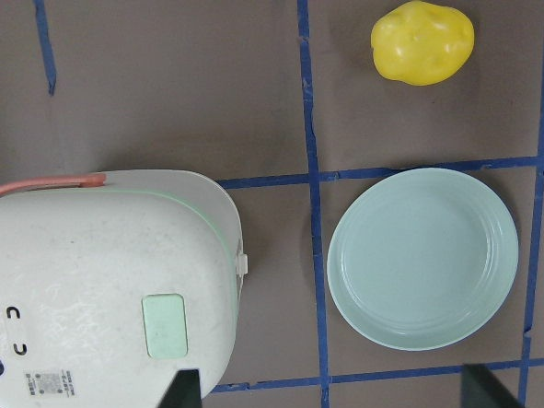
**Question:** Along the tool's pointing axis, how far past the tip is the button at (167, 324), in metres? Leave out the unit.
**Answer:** 0.112

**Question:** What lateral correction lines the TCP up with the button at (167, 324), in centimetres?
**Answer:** 9.6 to the left

